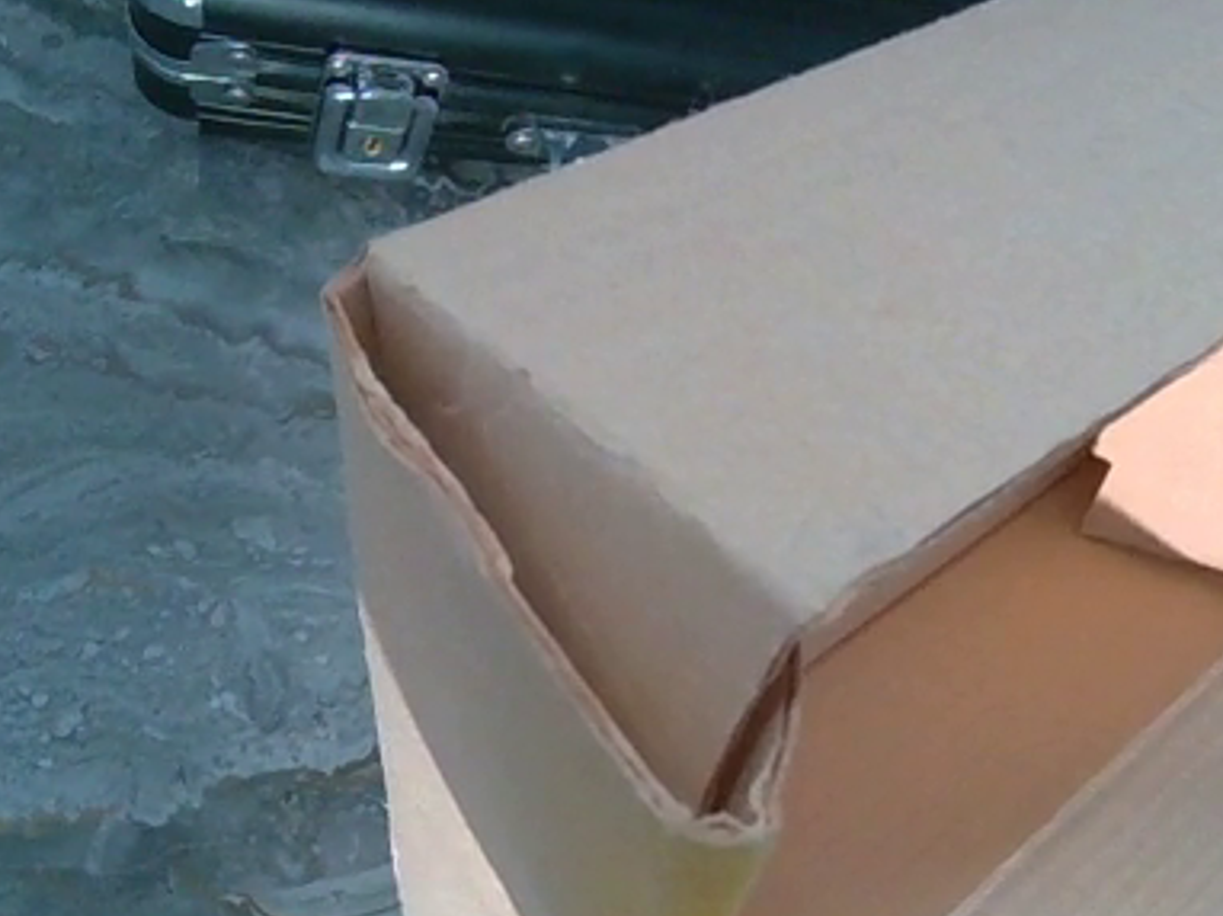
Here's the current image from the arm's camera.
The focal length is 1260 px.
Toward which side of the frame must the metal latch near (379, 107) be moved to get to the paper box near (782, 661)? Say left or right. Right
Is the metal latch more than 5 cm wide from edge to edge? No
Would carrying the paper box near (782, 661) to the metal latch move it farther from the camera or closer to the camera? Farther
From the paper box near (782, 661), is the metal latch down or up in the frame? Up
